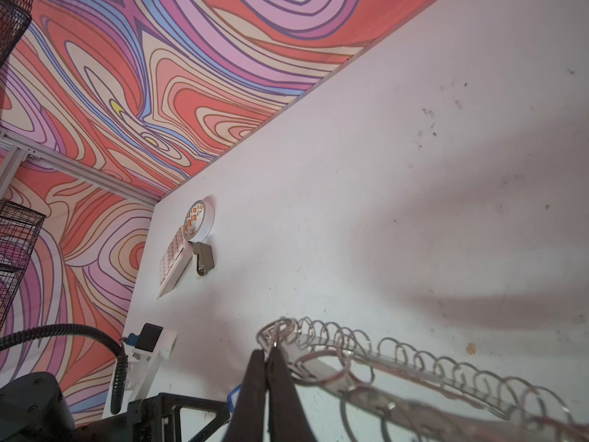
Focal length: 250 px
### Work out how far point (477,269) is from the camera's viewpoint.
227 mm

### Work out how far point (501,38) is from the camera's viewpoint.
280 mm

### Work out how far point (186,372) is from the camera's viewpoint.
416 mm

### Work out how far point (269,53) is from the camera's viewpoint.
435 mm

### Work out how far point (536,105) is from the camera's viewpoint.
242 mm

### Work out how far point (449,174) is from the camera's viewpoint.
266 mm

